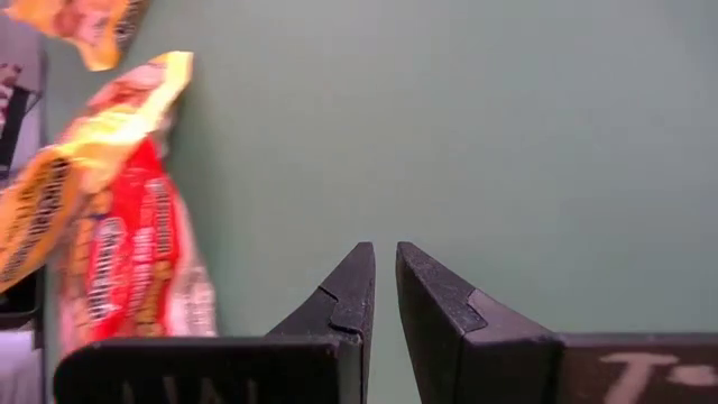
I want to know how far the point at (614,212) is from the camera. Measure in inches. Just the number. 5.1
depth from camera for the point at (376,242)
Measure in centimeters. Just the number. 16.9
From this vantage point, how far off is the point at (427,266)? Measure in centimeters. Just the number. 8.9
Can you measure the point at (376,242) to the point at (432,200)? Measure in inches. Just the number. 1.3
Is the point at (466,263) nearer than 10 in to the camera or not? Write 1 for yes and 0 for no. 1
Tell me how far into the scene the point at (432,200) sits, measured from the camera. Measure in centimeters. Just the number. 16.1
